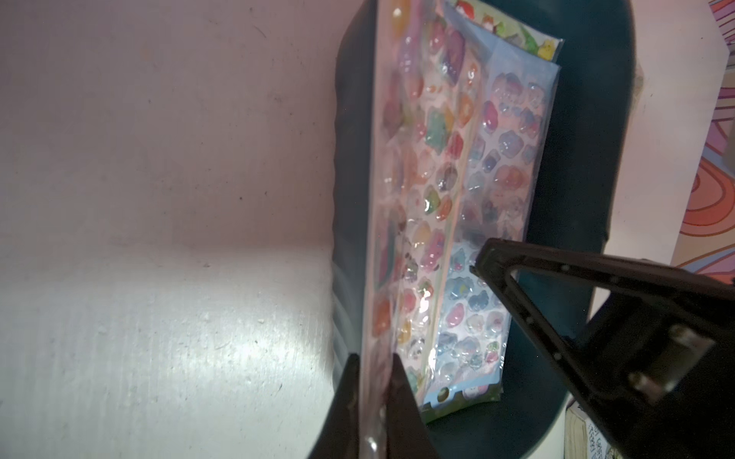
Range to point (598, 329)? Report lengths in millimetres. Tell me briefly.
Answer: Somewhere near 120 mm.
What's the range from the camera to point (241, 105)? Report lengths in millimetres. Answer in a sentence.
Answer: The depth is 110 mm.
please estimate depth for point (209, 65)
Report lengths in millimetres. Answer in a sentence.
Answer: I'd estimate 102 mm.
Depth comparison between point (285, 59) and point (111, 67): which is farther? Answer in a sentence.
Answer: The more distant is point (285, 59).
how far apart point (111, 67) and point (598, 329)
Report lengths in millimetres. Answer in a sentence.
Answer: It's about 223 mm.
Are the camera and point (121, 438) less than 50 mm apart? Reply YES or NO.
Answer: NO
